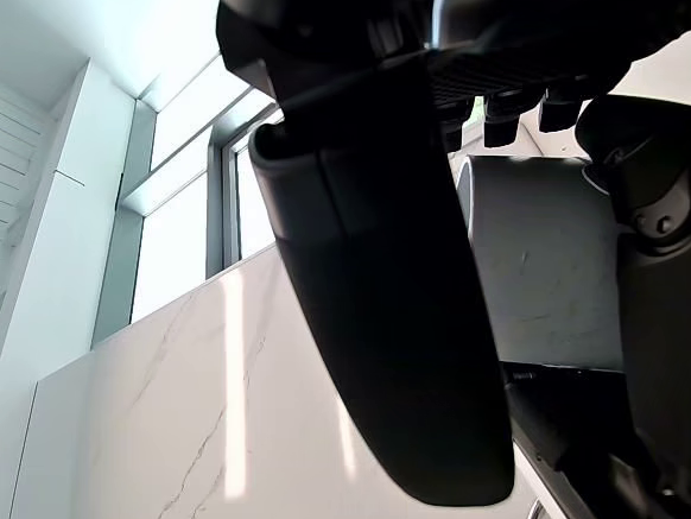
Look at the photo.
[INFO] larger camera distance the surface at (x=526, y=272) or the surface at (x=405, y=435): surface at (x=526, y=272)
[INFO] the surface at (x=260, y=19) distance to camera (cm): 4.9
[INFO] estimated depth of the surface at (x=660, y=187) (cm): 7.2
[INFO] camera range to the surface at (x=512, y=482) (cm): 6.6
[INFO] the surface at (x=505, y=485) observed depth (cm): 6.5
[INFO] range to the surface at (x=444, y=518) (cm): 43.2
